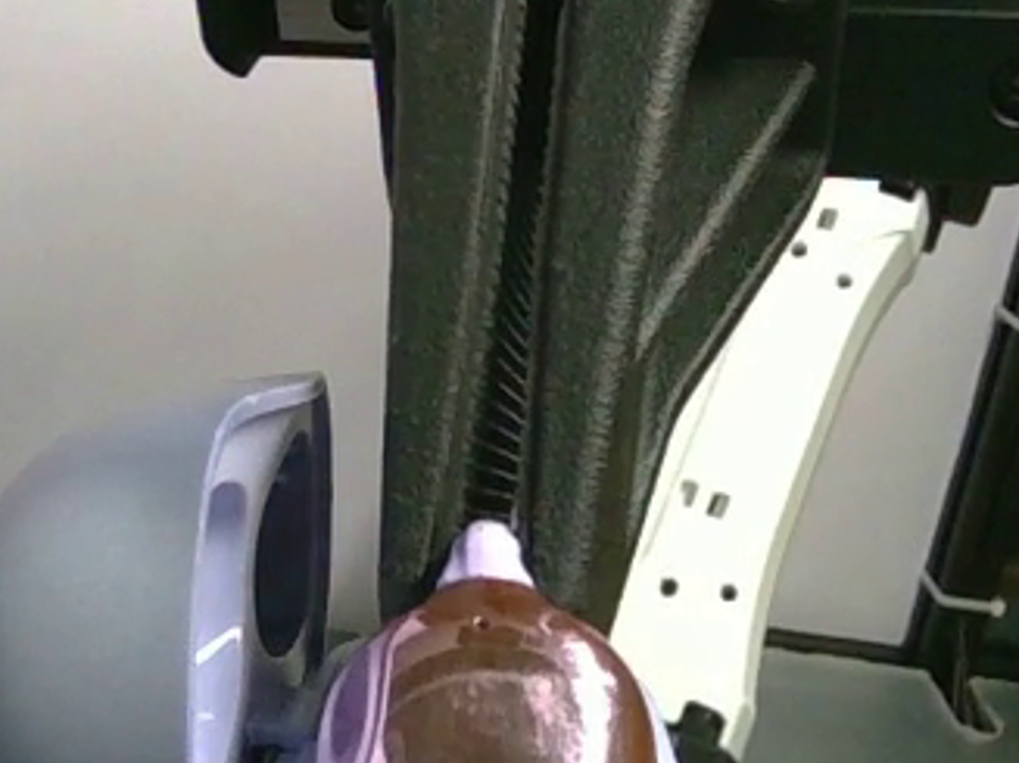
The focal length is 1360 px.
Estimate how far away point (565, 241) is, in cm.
9.1
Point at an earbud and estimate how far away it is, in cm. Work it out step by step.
Location: (490, 755)
Endpoints: (322, 720), (649, 720)
Apparent size = 649 - 322 = 327 px
True size: about 1.8 cm
Distance from the camera = focal length * true size / apparent size = 1360 * 1.8 / 327 = 7.5 cm
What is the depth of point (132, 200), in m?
0.660
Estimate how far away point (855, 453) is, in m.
0.737
